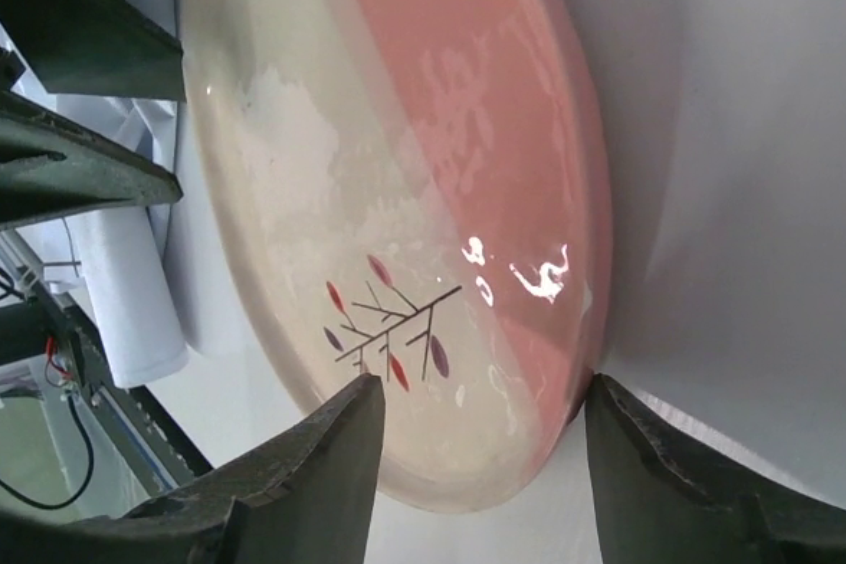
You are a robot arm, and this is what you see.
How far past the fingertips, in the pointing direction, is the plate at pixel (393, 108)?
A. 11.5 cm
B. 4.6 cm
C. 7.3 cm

C

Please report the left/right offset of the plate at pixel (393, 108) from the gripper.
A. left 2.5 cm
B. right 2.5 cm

A

